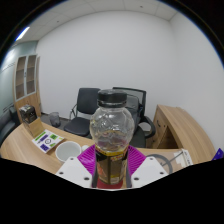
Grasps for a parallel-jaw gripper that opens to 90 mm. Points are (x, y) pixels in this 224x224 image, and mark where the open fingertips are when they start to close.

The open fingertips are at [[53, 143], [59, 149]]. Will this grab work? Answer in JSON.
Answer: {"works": true}

